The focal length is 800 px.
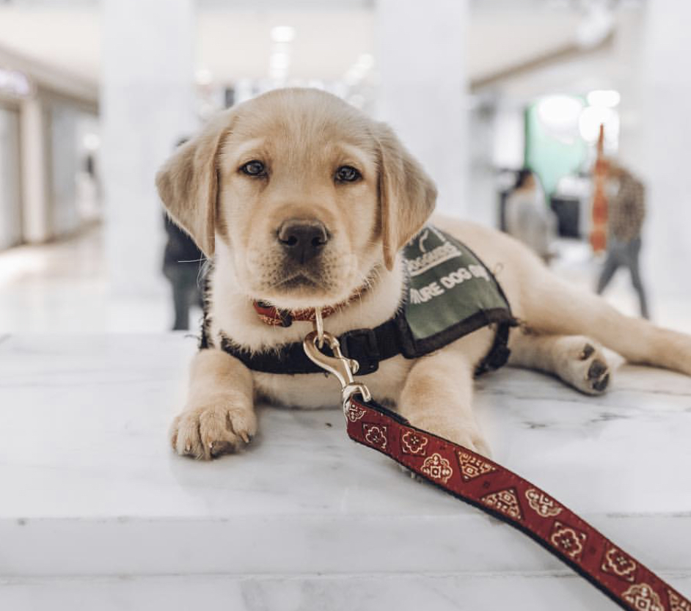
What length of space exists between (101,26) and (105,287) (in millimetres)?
3489

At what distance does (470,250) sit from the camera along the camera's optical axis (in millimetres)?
2160

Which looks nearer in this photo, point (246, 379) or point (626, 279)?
point (246, 379)

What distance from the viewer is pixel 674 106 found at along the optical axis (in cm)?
1012

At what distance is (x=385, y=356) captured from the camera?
1700 millimetres

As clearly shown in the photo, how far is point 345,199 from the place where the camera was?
162 centimetres

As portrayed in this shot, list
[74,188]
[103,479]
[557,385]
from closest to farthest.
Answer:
[103,479] → [557,385] → [74,188]

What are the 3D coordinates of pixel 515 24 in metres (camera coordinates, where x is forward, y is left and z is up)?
(12.56, -2.66, 4.40)

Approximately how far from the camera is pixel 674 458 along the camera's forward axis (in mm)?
1456

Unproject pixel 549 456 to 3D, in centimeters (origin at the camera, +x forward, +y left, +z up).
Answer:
(146, -37, -28)

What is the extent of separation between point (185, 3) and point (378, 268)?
9.44m

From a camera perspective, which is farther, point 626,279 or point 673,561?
point 626,279

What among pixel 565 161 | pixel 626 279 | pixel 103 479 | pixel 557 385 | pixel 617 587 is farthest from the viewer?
pixel 565 161

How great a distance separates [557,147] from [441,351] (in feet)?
79.0

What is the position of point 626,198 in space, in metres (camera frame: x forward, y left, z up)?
(7.58, -2.65, 1.01)

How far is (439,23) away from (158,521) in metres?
9.86

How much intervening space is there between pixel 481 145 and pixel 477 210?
3103 millimetres

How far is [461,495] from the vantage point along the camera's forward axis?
1.24 meters

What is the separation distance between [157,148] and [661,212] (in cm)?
646

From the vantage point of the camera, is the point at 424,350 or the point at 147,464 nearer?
the point at 147,464

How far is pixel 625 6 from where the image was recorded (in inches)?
423

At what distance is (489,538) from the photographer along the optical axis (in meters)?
1.20

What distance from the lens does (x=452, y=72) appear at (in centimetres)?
1021
